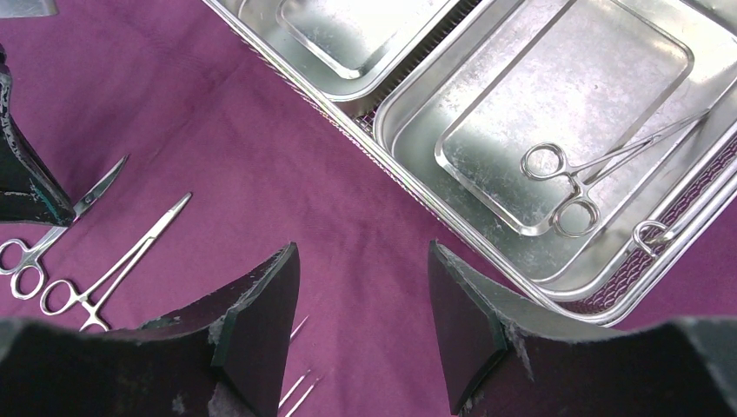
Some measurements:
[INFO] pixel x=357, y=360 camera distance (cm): 25
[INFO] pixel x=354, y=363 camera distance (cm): 25
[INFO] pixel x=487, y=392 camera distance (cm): 8
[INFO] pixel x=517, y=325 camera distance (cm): 7
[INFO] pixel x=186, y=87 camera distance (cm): 30
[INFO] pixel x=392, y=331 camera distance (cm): 25
